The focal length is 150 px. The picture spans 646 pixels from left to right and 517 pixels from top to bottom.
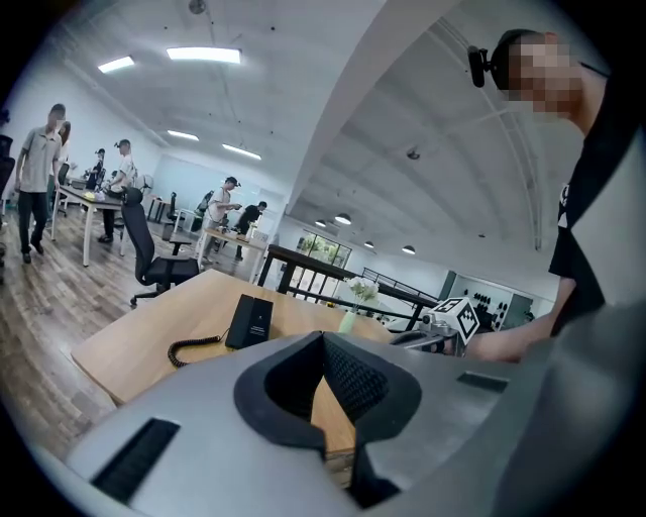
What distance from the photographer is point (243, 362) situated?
6.2 cm

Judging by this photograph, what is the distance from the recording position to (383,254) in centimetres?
652.1

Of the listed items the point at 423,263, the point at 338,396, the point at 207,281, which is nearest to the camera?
the point at 338,396

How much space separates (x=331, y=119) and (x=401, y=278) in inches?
247.53

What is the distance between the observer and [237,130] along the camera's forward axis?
3.208m

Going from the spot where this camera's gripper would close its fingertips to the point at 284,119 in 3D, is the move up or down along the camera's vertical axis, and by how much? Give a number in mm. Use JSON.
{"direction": "up", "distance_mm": 3249}

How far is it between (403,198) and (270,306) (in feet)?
15.891

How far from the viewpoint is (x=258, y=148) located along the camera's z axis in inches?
154.14

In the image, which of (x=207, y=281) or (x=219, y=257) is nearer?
(x=207, y=281)

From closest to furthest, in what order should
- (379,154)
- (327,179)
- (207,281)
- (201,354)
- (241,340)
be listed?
(201,354)
(241,340)
(207,281)
(379,154)
(327,179)

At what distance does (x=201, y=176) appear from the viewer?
3.881 meters

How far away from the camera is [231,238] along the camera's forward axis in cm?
208.1

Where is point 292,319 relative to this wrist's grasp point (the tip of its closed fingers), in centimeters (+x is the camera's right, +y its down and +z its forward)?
(-14.0, 22.2, 55.3)

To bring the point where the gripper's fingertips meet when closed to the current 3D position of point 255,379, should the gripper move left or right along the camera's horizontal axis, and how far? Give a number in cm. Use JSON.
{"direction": "left", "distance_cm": 3.5}

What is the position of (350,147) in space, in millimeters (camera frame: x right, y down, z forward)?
(698, -2626, 3080)

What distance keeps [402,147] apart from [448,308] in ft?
11.712

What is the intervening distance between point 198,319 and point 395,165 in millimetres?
4180

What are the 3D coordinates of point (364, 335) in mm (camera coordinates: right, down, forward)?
(235, 410, 750)

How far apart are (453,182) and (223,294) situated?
14.383 feet

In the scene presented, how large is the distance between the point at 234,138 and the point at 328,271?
529.4 cm

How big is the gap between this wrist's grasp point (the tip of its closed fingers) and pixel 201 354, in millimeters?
399

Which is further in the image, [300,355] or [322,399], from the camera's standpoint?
[322,399]

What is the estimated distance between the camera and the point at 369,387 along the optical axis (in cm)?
6.0

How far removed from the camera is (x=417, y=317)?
1388 mm

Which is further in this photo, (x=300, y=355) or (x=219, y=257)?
(x=219, y=257)

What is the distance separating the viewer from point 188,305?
0.423m

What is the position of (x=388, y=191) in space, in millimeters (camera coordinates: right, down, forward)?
(1973, -2008, 4055)
